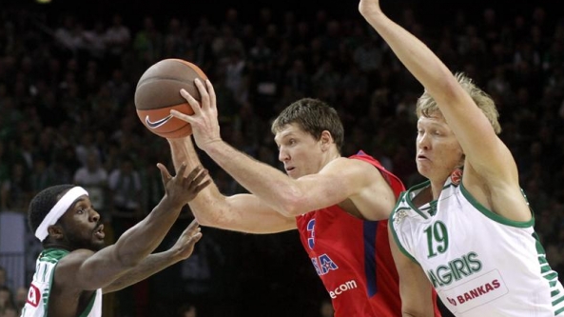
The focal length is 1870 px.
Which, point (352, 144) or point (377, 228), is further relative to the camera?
point (352, 144)

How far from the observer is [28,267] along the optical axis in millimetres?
23065

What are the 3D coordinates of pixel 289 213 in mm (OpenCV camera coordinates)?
(36, 258, 8750)

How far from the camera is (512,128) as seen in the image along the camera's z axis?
88.7ft

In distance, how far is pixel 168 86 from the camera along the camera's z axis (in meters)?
9.25

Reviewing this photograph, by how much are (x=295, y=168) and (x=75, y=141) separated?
56.3 ft

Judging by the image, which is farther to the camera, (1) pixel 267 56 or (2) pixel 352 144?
(1) pixel 267 56

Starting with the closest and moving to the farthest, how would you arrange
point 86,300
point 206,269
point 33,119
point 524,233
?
point 524,233 < point 86,300 < point 206,269 < point 33,119

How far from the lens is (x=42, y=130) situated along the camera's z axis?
90.2ft

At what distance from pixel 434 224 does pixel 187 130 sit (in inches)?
65.4

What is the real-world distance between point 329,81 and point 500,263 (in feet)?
73.5

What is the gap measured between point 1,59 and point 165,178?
21.9 m

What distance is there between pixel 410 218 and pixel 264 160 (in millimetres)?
16867

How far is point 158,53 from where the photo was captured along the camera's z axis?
105 ft

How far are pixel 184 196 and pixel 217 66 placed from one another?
2221 centimetres

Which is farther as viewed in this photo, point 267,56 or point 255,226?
point 267,56

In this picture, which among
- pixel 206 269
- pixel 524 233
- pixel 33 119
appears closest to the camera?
pixel 524 233

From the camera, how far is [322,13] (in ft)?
112

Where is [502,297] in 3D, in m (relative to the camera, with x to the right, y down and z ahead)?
(0.95, 0.60, 8.03)

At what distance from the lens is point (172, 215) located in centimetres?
906

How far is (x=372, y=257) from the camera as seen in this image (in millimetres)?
9804

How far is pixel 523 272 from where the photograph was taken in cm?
797

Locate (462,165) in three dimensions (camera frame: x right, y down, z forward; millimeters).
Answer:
(834, 31, 8624)
